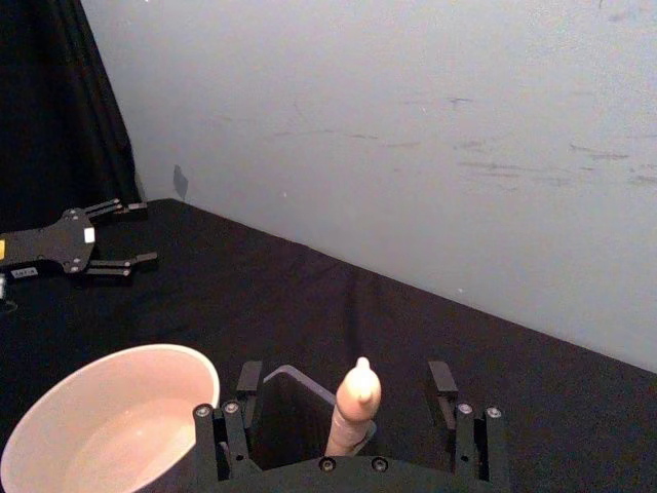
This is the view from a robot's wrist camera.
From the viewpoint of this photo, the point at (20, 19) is 792 mm away.
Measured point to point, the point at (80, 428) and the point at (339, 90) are 409 mm apart.
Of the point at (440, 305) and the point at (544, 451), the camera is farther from the point at (440, 305).
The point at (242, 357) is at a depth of 415 mm.
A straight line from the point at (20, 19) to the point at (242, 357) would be 853 mm long.
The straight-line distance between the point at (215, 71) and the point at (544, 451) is 623 mm.
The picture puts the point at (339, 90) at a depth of 468 mm.
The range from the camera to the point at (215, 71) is 614 mm.
